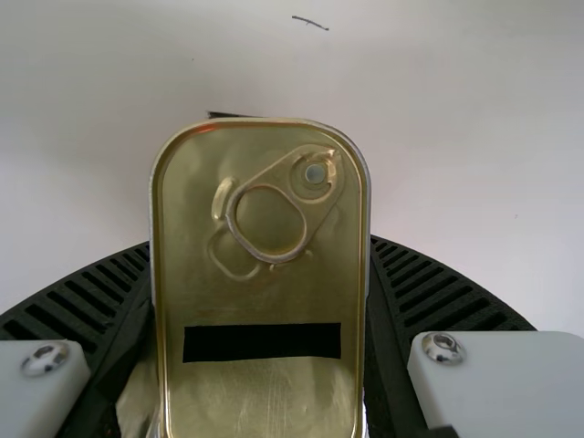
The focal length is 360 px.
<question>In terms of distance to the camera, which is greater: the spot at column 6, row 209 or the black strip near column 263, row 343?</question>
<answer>the spot at column 6, row 209</answer>
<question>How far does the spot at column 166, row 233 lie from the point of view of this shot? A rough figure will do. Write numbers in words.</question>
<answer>ninety millimetres</answer>
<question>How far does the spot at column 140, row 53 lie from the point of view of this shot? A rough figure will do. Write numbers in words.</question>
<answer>one hundred seventy-nine millimetres</answer>
